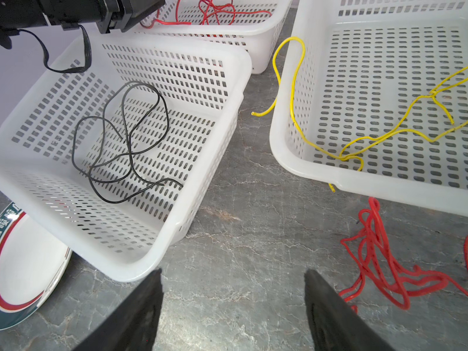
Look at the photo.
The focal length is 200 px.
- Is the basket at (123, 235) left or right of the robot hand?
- Left
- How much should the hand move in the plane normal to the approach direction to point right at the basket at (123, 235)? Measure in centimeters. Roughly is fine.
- 12 cm to the left, 8 cm down
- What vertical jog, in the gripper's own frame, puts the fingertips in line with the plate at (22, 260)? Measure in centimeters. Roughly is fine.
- 18 cm down
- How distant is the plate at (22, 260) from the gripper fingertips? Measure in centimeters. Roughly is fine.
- 43 cm
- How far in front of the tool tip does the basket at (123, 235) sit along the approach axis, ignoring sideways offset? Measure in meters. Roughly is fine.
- 0.11 m
